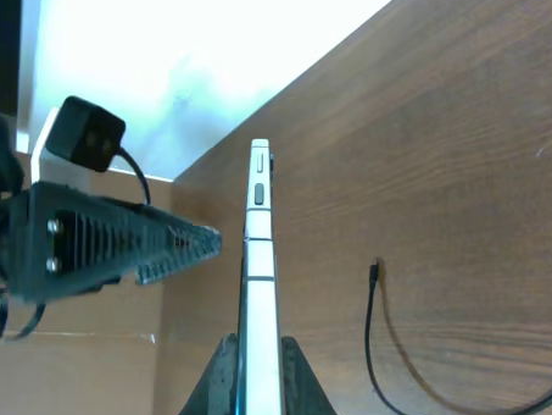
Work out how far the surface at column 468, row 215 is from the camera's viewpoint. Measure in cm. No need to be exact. The surface at column 468, row 215 has a depth from the camera of 35 centimeters.
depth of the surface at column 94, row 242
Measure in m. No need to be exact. The surface at column 94, row 242 lies at roughly 0.21 meters from the camera.
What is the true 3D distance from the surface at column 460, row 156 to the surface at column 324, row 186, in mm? The surface at column 460, row 156 and the surface at column 324, row 186 are 194 millimeters apart.
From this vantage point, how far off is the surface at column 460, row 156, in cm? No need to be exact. The distance from the camera to the surface at column 460, row 156 is 37 centimeters.
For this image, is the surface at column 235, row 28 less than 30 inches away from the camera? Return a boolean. True
